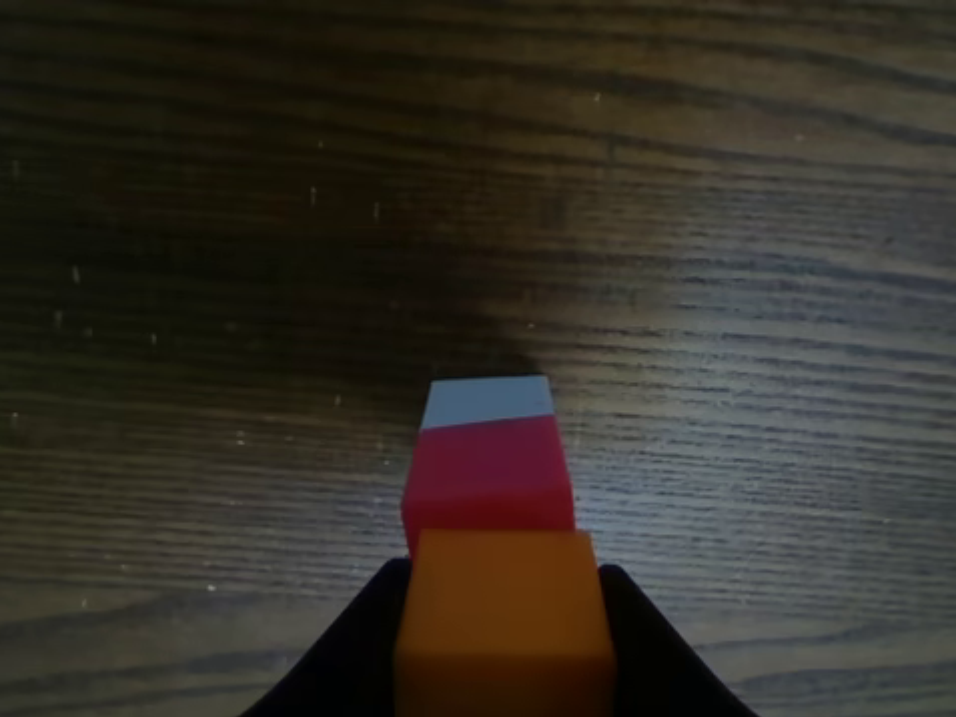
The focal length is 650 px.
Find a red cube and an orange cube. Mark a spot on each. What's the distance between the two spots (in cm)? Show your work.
Red cube: at (486, 481), depth ≈ 10.3 cm
Orange cube: at (502, 639), depth ≈ 7.8 cm
Gap across the image ≈ 1.5 cm
Depth gap = 10.3 - 7.8 = 2.5 cm
Total distance = √(gap across the image² + depth gap²) = √(1.5² + 2.5²) = 2.9 cm
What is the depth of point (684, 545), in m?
0.159
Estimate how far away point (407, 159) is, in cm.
13.1
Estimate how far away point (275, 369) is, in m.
0.144
